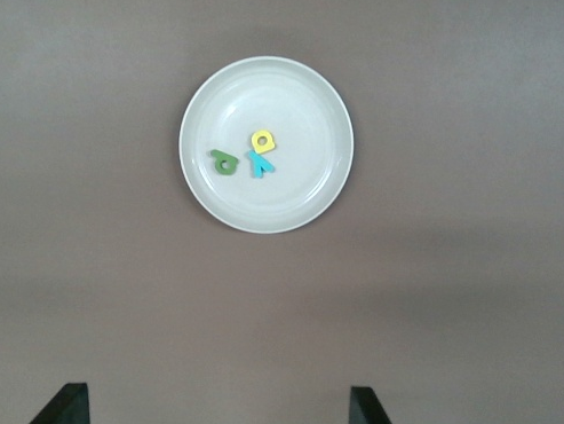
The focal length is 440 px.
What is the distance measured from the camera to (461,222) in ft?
1.842

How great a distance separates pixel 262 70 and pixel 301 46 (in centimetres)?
5.4

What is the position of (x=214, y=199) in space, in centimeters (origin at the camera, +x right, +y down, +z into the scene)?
(-8.1, -1.4, 52.8)

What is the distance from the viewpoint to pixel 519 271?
1.894ft

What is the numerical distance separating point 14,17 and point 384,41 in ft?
1.375

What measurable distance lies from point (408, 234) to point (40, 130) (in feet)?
1.525

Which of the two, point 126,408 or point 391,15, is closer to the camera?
point 391,15

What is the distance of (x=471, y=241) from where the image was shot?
567 mm

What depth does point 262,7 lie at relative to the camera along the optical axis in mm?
501

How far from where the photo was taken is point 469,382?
605mm

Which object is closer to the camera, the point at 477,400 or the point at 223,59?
the point at 223,59

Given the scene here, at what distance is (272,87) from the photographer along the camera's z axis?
0.512m

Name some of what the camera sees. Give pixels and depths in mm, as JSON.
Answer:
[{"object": "beige plate", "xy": [309, 104], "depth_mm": 518}, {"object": "yellow rounded letter", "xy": [262, 142], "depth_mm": 527}, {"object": "dark green letter", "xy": [222, 162], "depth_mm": 525}]

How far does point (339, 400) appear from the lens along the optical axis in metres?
0.602

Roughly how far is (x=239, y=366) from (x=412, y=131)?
14.62 inches

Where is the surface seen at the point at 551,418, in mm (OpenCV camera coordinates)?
(374, 287, 621)

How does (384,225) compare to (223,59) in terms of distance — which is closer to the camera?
(223,59)

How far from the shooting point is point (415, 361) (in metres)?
0.595
